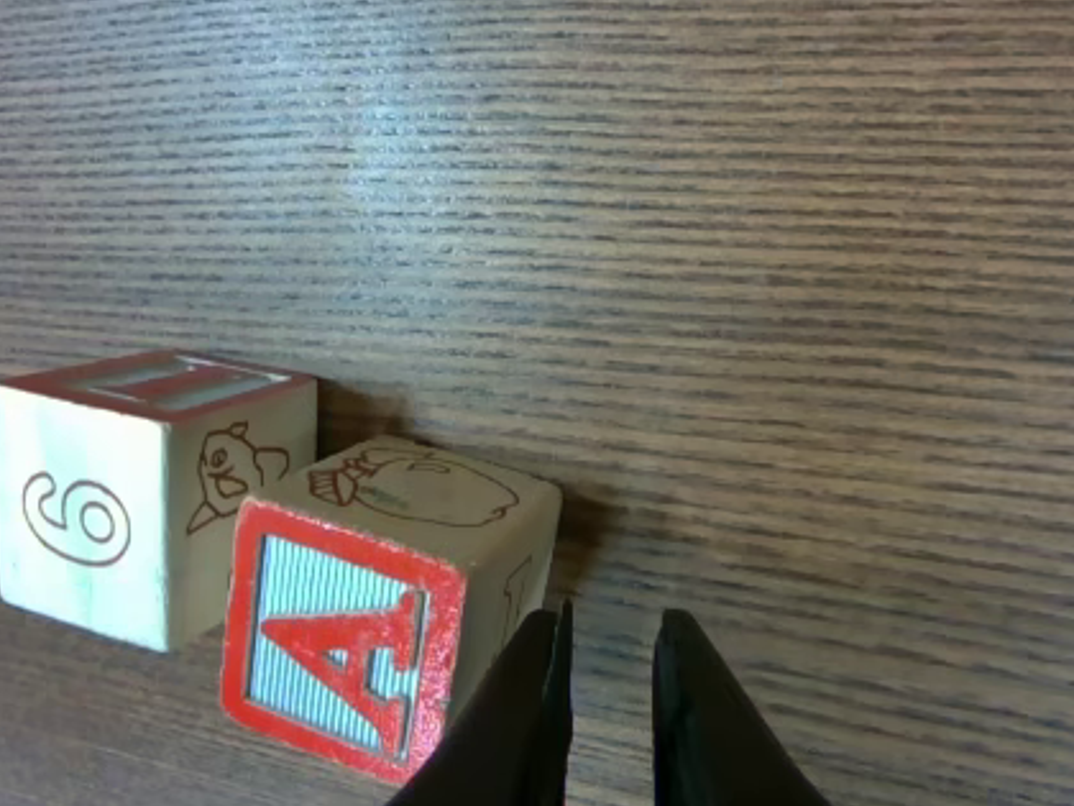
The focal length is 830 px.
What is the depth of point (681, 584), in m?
0.113
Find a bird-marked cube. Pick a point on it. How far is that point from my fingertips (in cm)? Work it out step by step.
Where the fingertips would meet: pixel (608, 650), depth ≈ 9.5 cm
Bird-marked cube: pixel (395, 541), depth ≈ 9.1 cm
Forward = object depth − fingertip depth = 9.1 − 9.5 = -0.4 cm
Right of the fingertips ≈ -2.3 cm
Down from the fingertips ≈ -1.3 cm
Total distance = √(forward² + right² + down²) = √((-0.4)² + (-2.3)² + (-1.3)²) = 2.7 cm
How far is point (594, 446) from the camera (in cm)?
11.4
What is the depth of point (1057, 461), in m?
0.097
